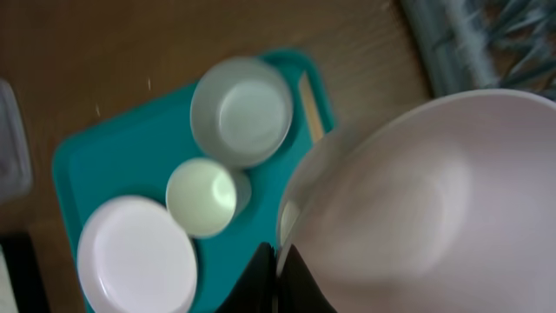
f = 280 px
Distance of the spot at pixel <109, 37> from the lens? In m, please.
about 0.401 metres
does the camera sit more than 0.5 metres from the spot at pixel <239, 67>
(yes/no)
no
Length of the straight line joining the spot at pixel <340, 28> and the spot at pixel <109, 37>? In m, please.
about 0.324 metres
The spot at pixel <409, 282> is how far from the camera? In m, please.
about 0.137 metres
Give the depth of the spot at pixel <374, 17> relative to the camera. In m, please.
about 0.322 metres
Out of the spot at pixel <449, 80> and the spot at pixel <340, 28>, which one is the farther away?
the spot at pixel <340, 28>
